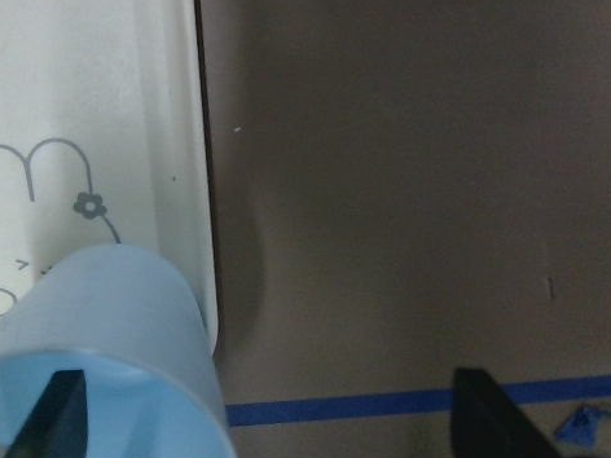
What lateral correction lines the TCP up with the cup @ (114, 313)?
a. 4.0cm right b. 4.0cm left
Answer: b
